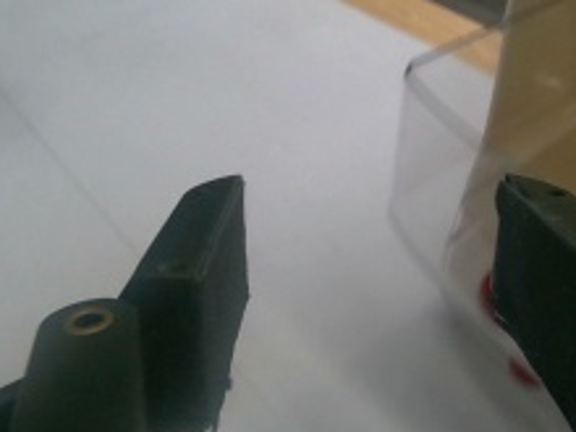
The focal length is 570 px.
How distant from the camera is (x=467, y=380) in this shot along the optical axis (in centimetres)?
26.7

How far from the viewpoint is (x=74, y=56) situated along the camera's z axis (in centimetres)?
46.5

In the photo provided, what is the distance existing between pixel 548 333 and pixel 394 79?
38.2cm

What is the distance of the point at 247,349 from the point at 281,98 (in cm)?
20.8

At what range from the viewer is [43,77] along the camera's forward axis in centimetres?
44.4

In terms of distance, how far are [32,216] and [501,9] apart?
179.2 cm

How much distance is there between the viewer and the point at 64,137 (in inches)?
15.59

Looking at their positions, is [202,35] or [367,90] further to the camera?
[202,35]

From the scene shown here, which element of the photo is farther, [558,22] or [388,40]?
[388,40]

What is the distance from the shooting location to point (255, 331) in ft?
0.951

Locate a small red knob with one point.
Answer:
(490, 291)

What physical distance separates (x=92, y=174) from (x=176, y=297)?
0.318 m

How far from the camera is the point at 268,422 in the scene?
0.845ft

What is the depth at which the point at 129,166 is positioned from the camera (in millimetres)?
375

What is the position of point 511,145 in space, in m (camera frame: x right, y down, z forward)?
(0.088, -0.028, 0.218)

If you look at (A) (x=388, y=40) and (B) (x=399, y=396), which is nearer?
(B) (x=399, y=396)

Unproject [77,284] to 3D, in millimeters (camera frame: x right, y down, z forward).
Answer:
(-112, 36, 312)

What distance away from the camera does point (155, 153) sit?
1.259ft
